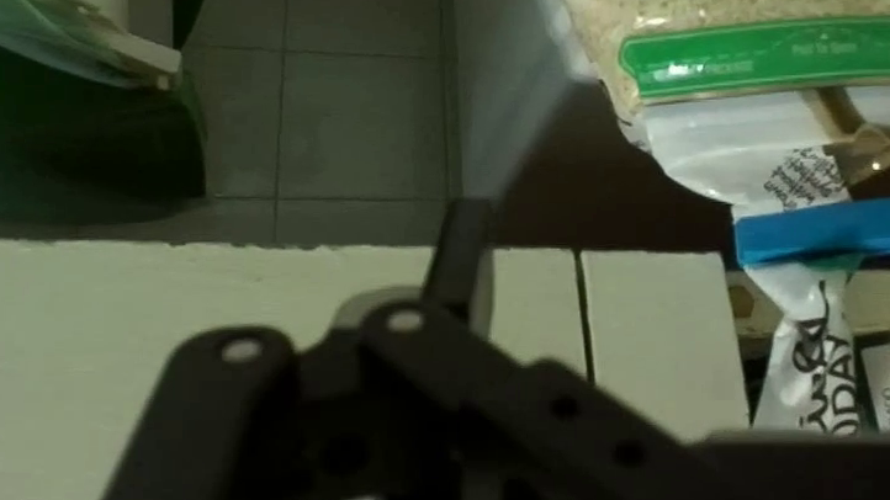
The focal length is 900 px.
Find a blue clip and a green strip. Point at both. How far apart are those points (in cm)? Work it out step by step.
Blue clip: at (878, 228), depth ≈ 26.1 cm
Green strip: at (822, 52), depth ≈ 25.6 cm
Offset in the image plane ≈ 5.3 cm
Depth offset = 26.1 - 25.6 = 0.5 cm
Straight-line distance = √(offset in the image plane² + depth offset²) = √(5.3² + 0.5²) = 5.3 cm
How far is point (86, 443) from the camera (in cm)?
20.9
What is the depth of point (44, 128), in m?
0.381
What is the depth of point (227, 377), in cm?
10.2
